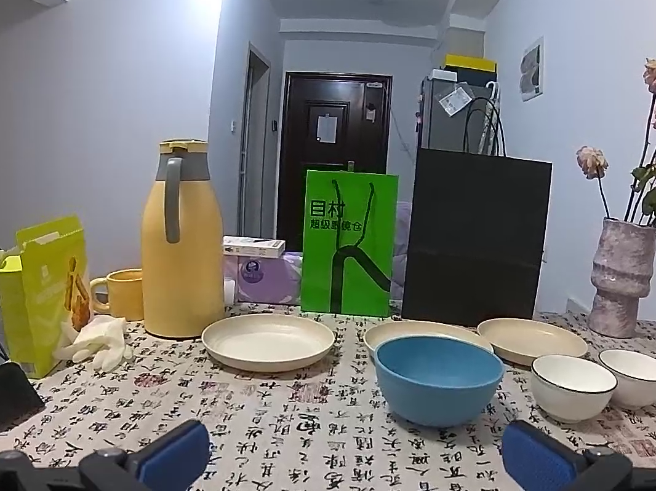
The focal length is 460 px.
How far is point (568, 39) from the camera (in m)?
1.862
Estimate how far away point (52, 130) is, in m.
2.860
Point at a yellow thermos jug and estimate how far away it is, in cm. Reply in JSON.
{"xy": [182, 219], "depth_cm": 68.0}
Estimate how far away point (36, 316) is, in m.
0.524
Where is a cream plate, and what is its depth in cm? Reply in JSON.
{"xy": [261, 341], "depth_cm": 74.6}
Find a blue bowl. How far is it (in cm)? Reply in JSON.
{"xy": [425, 391], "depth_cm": 47.4}
